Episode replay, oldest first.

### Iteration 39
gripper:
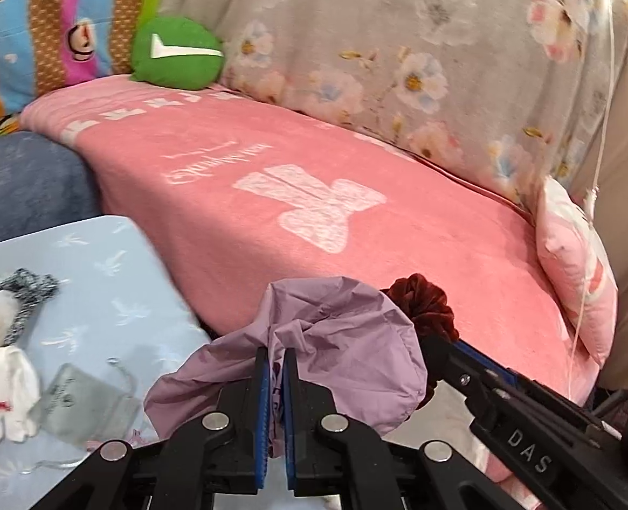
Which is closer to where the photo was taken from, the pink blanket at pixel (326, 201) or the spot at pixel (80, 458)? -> spot at pixel (80, 458)
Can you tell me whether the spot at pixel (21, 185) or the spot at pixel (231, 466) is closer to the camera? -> spot at pixel (231, 466)

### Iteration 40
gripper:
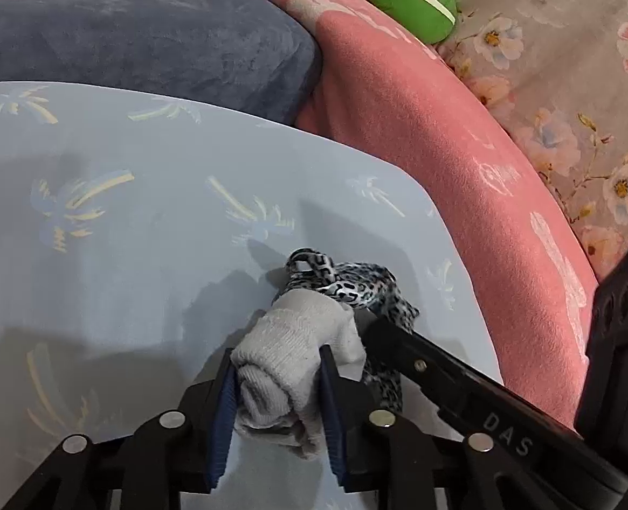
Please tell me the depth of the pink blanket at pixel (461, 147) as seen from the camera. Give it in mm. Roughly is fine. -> 371
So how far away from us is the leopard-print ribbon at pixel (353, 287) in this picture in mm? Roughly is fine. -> 135
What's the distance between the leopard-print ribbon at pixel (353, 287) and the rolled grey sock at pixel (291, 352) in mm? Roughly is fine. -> 46
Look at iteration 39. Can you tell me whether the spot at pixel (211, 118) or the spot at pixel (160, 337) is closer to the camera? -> spot at pixel (160, 337)
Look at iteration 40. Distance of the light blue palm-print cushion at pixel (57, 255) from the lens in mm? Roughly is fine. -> 105
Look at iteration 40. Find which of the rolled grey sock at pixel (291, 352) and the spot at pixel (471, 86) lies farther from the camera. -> spot at pixel (471, 86)
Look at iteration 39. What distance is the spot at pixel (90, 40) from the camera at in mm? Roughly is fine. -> 711
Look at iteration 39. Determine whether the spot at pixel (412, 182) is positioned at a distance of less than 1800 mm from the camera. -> Yes.
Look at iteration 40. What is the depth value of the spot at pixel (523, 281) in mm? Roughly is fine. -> 341
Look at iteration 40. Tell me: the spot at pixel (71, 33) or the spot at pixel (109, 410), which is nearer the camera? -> spot at pixel (109, 410)
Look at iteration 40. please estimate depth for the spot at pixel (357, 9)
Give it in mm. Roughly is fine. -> 528
